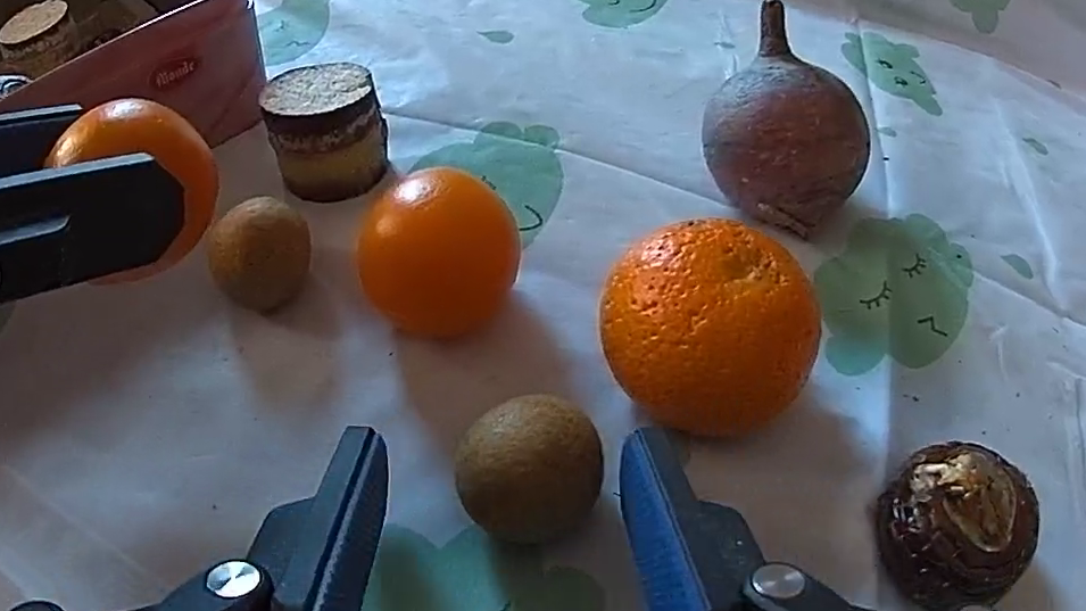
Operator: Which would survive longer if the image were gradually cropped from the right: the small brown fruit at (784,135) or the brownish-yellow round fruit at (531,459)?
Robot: The brownish-yellow round fruit
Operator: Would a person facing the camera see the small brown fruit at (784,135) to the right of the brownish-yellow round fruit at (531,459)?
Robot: No
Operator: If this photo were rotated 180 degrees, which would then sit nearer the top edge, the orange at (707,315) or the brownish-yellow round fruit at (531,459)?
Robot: The brownish-yellow round fruit
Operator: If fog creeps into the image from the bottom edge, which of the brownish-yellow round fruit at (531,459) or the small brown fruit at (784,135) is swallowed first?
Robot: The brownish-yellow round fruit
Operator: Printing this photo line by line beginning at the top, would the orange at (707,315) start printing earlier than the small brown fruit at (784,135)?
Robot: No
